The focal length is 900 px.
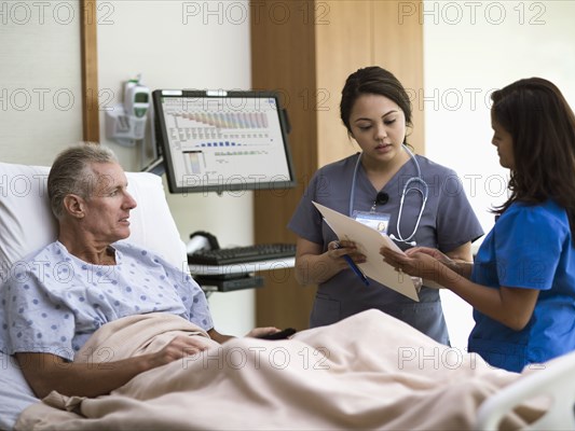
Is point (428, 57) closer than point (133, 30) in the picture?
No

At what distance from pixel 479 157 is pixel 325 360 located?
3636 mm

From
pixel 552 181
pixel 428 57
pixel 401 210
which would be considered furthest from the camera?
pixel 428 57

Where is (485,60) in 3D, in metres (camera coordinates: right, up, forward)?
(1.13, 0.88, 5.16)

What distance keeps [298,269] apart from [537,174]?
86cm

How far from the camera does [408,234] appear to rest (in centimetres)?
249

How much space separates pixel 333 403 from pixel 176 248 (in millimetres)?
1196

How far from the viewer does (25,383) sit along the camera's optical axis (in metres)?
2.14

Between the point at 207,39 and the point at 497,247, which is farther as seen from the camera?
the point at 207,39

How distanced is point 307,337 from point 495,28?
362 cm

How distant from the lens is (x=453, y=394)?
4.76ft

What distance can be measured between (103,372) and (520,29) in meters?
3.97

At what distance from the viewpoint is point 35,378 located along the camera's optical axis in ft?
6.93

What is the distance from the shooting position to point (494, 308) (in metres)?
2.00

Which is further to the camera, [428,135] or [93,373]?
[428,135]

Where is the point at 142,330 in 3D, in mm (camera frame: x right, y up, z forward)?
(-353, -280, 2203)

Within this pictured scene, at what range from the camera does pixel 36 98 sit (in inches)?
135

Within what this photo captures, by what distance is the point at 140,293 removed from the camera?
7.76 ft

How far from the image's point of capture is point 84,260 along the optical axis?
2.39 meters

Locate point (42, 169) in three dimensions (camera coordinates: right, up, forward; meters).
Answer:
(-0.70, 0.13, 2.57)

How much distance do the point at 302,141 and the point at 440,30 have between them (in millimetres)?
1475

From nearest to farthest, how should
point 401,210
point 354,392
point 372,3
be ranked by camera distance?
1. point 354,392
2. point 401,210
3. point 372,3

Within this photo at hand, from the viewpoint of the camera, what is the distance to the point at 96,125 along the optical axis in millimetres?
3590
